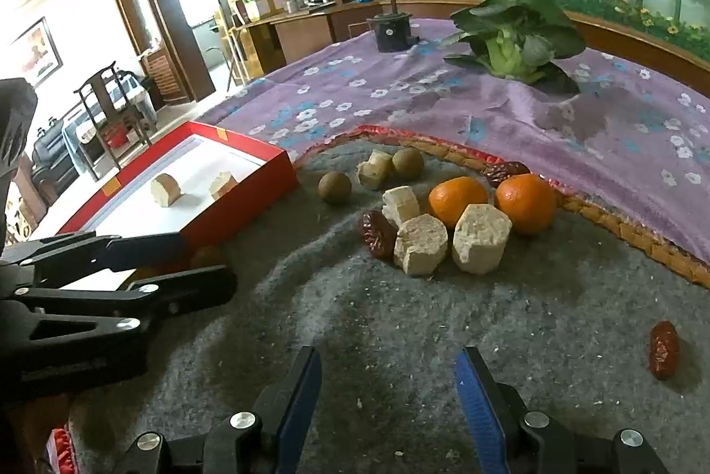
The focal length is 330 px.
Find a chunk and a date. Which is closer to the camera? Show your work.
Chunk: at (483, 227), depth: about 15.3 cm
Date: at (375, 230), depth: about 18.3 cm
Depths: 15.3 < 18.3
Answer: chunk
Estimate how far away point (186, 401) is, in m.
0.144
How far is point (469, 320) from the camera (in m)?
0.155
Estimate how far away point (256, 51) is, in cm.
168.9
